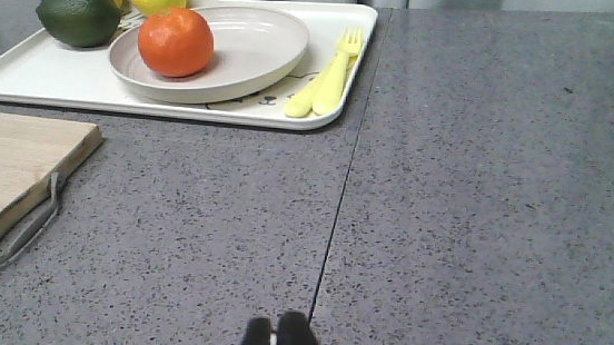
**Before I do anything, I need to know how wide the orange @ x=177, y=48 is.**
Roughly 2.7 in.

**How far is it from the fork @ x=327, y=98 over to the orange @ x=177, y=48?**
Roughly 5.8 in.

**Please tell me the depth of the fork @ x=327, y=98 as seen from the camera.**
Roughly 18.7 in.

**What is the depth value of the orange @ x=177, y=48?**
Roughly 19.9 in.

